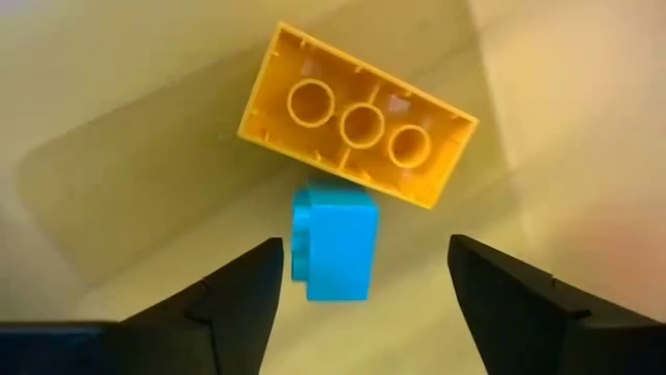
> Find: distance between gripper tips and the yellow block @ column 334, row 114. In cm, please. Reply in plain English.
Straight-line range from the fingertips to the yellow block @ column 334, row 114: 4.4 cm.
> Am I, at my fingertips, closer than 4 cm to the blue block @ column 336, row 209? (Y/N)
Y
